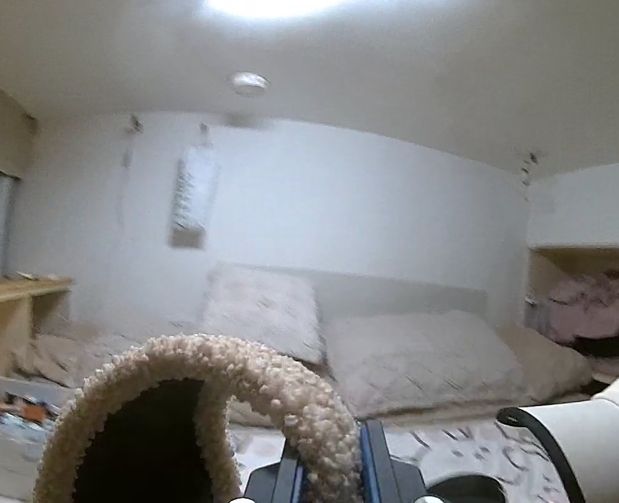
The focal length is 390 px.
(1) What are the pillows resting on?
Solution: The bed
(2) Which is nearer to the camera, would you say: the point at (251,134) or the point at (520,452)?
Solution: point at (520,452)
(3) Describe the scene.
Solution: A gripper holds a curved, fluffy beige item with a dark inside in front of a bed. Several pale pillows lie against the headboard, with a white wall behind them and shelving on both sides. A bright light and a small round fixture are on the ceiling.
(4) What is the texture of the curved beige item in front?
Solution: Fluffy and nubby, like fleece
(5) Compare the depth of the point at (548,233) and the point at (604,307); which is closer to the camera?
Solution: point at (604,307)
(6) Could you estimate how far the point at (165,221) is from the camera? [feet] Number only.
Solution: 4.4
